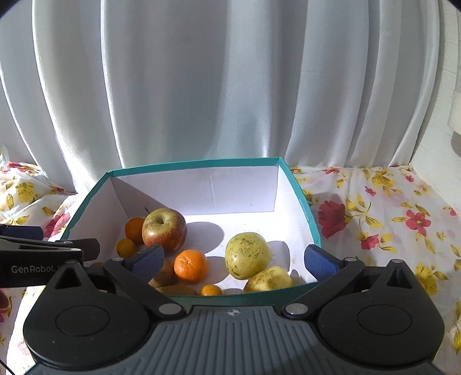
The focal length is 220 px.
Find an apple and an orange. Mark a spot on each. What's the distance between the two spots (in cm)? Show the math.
Apple: at (164, 227), depth ~ 27.7 cm
Orange: at (191, 263), depth ~ 25.4 cm
Difference across the image ~ 5.9 cm
Depth difference = 27.7 - 25.4 = 2.3 cm
Distance = sqrt(difference across the image**2 + depth difference**2) = sqrt(5.9**2 + 2.3**2) = 6.3 cm
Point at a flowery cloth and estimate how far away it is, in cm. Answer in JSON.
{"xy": [375, 215], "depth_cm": 33.4}
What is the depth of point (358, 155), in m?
0.44
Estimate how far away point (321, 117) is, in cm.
37.4
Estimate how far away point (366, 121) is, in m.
0.37
